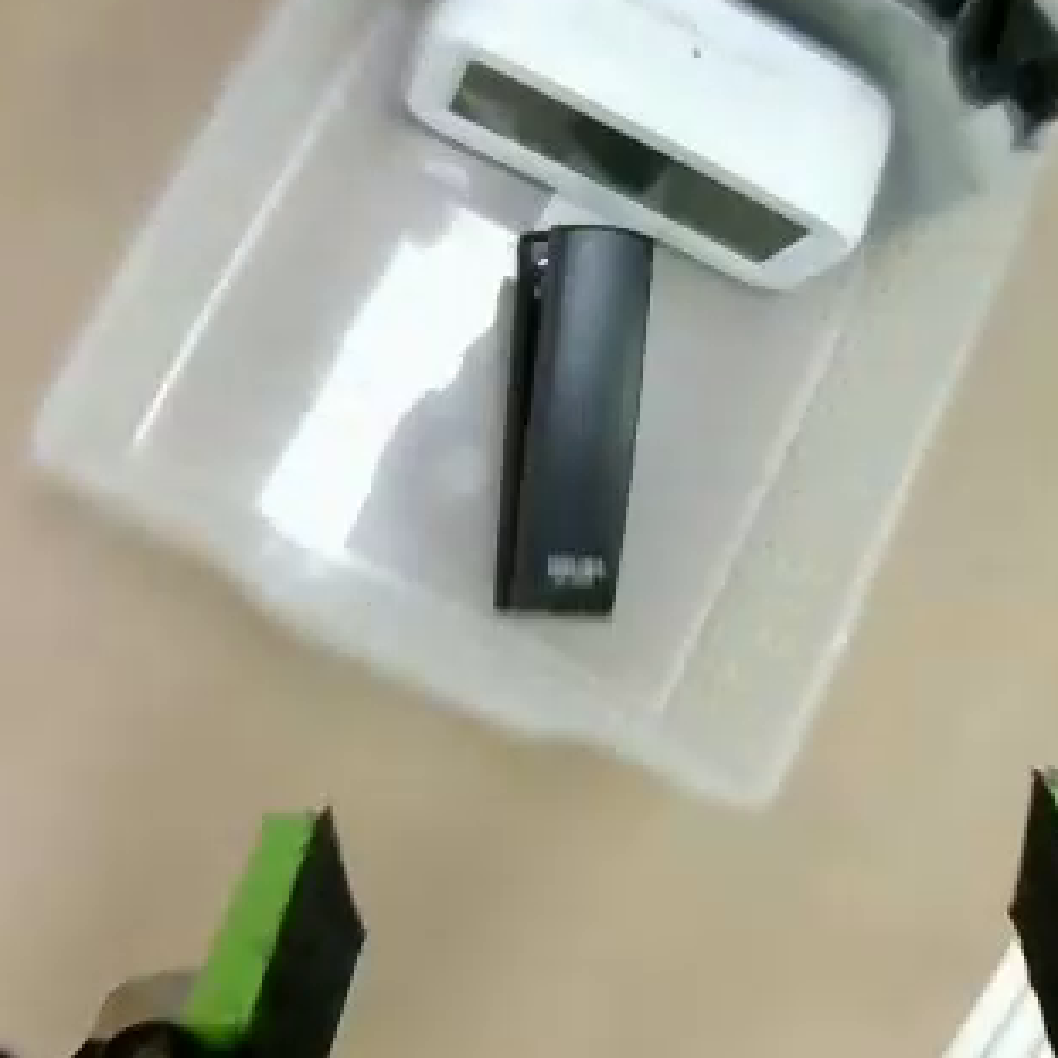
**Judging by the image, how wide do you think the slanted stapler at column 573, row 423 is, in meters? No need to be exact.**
Maybe 0.04 m.

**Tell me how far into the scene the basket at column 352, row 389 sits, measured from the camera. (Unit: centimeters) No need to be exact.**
Looks like 37 cm.

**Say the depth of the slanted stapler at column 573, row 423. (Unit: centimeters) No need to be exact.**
I'd say 35 cm.

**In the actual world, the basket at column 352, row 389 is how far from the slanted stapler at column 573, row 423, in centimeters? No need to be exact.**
Looks like 7 cm.

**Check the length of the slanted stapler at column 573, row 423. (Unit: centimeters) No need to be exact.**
11 cm.

